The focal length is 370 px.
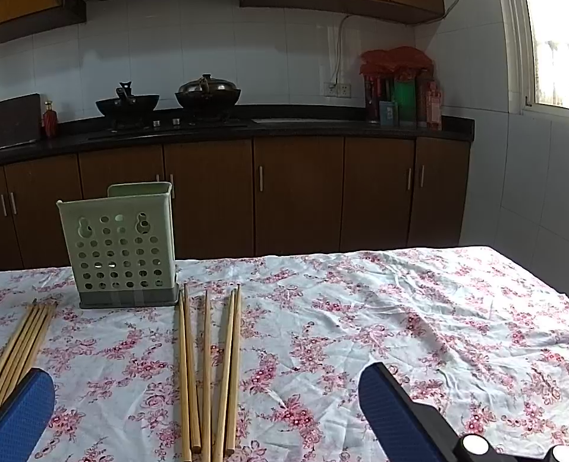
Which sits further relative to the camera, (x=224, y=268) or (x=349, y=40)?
(x=349, y=40)

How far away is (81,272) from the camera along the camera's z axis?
0.40m

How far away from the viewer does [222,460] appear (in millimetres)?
224

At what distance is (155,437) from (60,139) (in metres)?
1.85

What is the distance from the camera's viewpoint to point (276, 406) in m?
0.29

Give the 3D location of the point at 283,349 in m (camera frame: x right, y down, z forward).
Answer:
(0.001, 0.121, 0.364)

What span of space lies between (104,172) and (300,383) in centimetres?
142.1

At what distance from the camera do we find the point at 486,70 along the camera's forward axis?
1.55m

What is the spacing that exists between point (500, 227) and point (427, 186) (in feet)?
1.43

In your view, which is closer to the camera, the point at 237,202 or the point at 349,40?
the point at 237,202

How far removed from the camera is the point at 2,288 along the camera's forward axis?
0.44m

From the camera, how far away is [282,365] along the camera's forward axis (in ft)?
1.12

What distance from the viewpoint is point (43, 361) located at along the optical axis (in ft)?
1.00

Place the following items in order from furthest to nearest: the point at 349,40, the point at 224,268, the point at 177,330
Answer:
the point at 349,40
the point at 224,268
the point at 177,330

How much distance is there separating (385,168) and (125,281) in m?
1.51

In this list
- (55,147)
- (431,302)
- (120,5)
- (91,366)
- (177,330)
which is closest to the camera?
(91,366)

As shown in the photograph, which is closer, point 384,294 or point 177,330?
point 177,330

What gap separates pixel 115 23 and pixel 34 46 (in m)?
0.53

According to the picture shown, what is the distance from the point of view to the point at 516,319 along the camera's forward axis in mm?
423

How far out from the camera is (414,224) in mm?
1848

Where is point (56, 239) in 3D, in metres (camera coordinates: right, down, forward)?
(-1.047, 0.024, 1.464)

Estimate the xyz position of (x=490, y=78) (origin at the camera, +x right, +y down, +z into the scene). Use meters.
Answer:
(1.086, -0.781, 1.545)

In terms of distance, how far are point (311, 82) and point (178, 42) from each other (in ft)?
2.65
